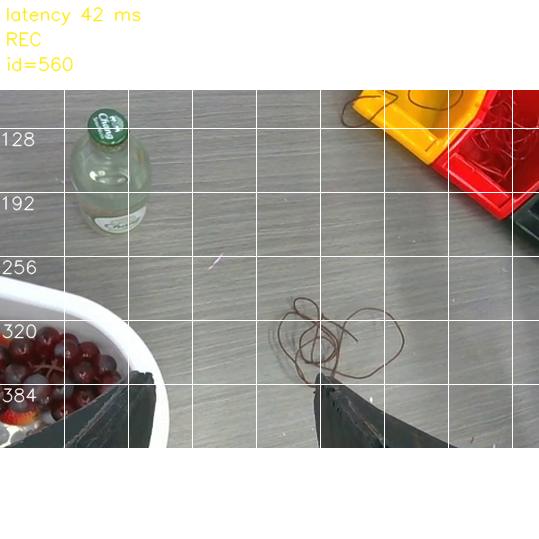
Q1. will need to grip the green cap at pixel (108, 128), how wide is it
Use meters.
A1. I'd put it at 0.026 meters.

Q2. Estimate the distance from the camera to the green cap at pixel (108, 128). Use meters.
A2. I'd estimate 0.291 meters.

